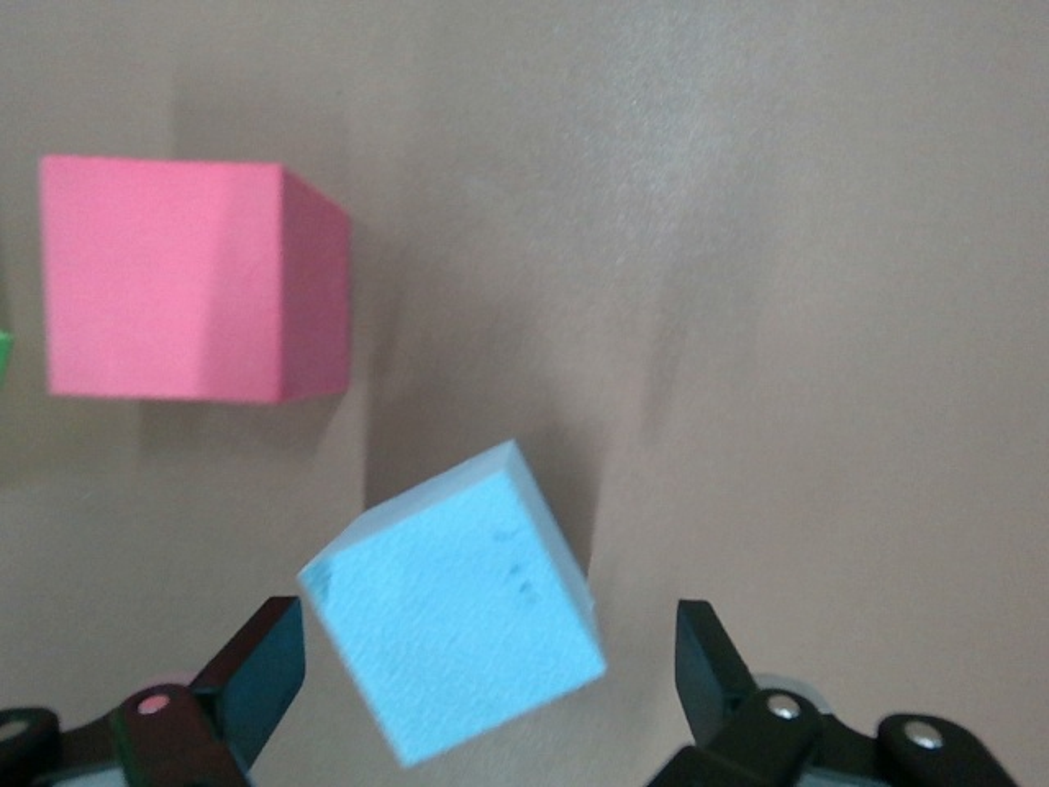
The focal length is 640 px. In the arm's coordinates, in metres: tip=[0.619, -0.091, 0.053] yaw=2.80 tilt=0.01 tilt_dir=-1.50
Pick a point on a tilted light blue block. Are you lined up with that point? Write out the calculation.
Tilted light blue block: at (451, 622)
Where the gripper would land: (489, 640)
Offset right in the image ≈ -0.009 m
Offset up in the image ≈ 0.007 m
Image right, in the arm's axes = (cos(yaw), sin(yaw)) = (cos(2.80), sin(2.80)) = (-0.942, 0.335)
Image up, in the arm's axes = (-sin(yaw), cos(yaw)) = (-0.335, -0.942)
Move = offset right × image right + offset up × image up = -0.009 × (-0.942, 0.335) + 0.007 × (-0.335, -0.942) = (0.006, -0.010) m
Goal = tip + move = (0.619, -0.091) + (0.006, -0.010) = (0.625, -0.101) m
Length of the move = √(0.006² + (-0.010)²) = 0.012 m
Lined up (within 0.02 m)? 0.012 < 0.02, so yes
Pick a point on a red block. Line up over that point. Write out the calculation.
Red block: at (187, 279)
Where the gripper would land: (489, 640)
Offset right in the image ≈ -0.074 m
Offset up in the image ≈ 0.094 m
Image right, in the arm's axes = (cos(yaw), sin(yaw)) = (cos(2.80), sin(2.80)) = (-0.942, 0.335)
Image up, in the arm's axes = (-sin(yaw), cos(yaw)) = (-0.335, -0.942)
Move = offset right × image right + offset up × image up = -0.074 × (-0.942, 0.335) + 0.094 × (-0.335, -0.942) = (0.038, -0.113) m
Goal = tip + move = (0.619, -0.091) + (0.038, -0.113) = (0.657, -0.204) m
Length of the move = √(0.038² + (-0.113)²) = 0.119 m
Lined up already (within 0.02 m)? 0.119 ≥ 0.02, so no
